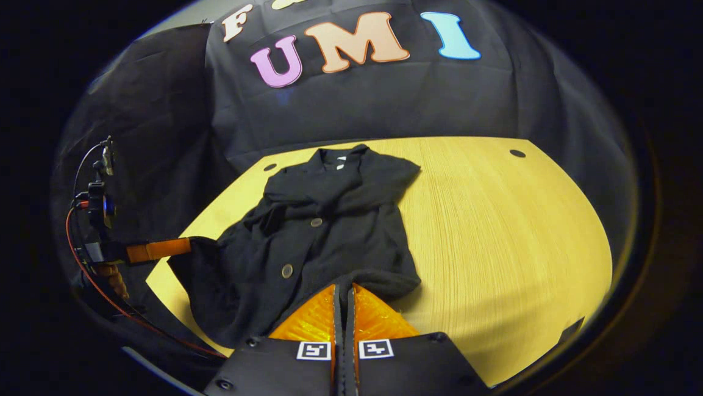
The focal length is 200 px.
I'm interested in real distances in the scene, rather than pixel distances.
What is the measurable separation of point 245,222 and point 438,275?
1.241ft

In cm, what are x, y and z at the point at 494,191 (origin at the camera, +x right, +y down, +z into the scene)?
(29.6, -2.6, 34.0)

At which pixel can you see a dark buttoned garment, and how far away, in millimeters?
[329,237], 327 millimeters

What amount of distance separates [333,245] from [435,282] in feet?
0.531

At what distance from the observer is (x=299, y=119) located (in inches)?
35.02

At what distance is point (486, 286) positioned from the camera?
0.611 ft

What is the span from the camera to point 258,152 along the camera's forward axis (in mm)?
1079

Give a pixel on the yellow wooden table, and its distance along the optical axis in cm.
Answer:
(501, 225), 26.2 cm

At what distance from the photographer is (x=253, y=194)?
1.790ft

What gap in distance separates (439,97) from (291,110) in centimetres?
66.4

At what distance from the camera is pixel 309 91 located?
784 millimetres

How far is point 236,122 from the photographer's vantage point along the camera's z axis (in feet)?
3.255

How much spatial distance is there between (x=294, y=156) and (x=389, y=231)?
596mm

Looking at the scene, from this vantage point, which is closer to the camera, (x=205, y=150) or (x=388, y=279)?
(x=388, y=279)

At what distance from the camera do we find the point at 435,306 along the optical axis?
0.615ft

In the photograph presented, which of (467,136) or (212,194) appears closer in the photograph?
(467,136)

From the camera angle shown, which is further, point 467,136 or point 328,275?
point 467,136

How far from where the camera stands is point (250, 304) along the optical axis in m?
0.218

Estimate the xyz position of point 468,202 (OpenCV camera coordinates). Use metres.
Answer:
(0.219, 0.003, 0.332)
